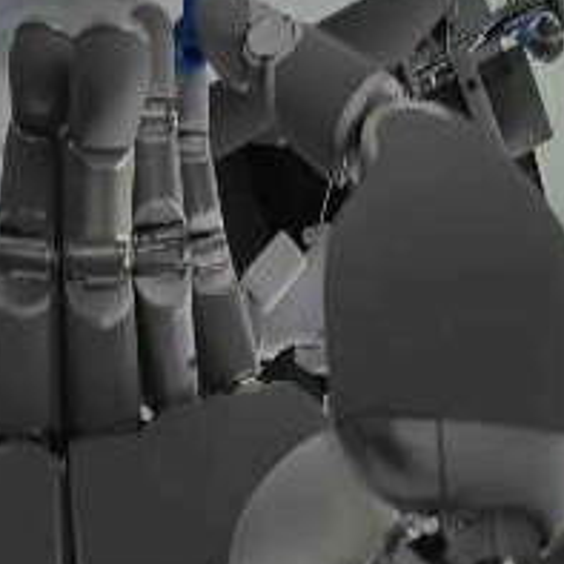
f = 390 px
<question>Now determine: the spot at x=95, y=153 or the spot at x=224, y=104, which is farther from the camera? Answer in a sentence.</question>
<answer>My answer is the spot at x=224, y=104.</answer>
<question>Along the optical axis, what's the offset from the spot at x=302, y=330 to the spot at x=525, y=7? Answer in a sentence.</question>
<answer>The spot at x=525, y=7 sits 63.7 centimetres further back.</answer>
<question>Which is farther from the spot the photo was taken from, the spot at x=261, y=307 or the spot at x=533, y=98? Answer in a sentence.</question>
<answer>The spot at x=533, y=98 is deeper.</answer>
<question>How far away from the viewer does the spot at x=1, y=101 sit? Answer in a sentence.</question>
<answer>The camera is 12.5 centimetres from the spot at x=1, y=101.</answer>
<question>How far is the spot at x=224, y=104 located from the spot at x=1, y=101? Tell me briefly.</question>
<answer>Approximately 23.9 centimetres.</answer>
